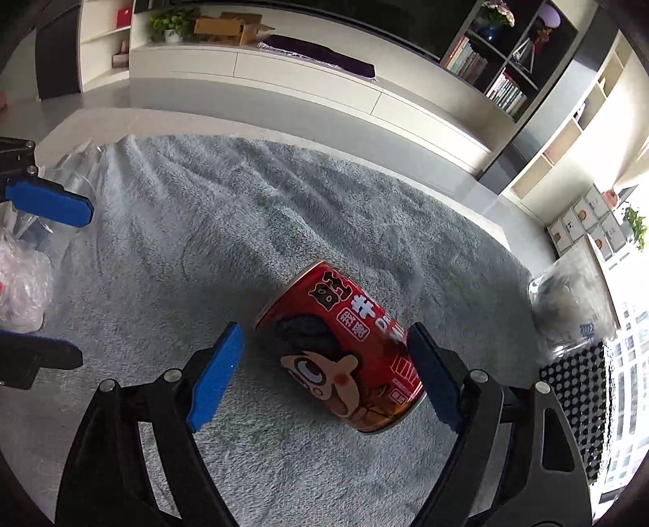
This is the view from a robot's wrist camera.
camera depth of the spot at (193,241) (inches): 6.7
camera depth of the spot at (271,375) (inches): 5.5
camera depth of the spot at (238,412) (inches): 4.8
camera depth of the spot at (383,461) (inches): 5.0
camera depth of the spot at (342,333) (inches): 4.3
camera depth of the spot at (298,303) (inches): 4.5
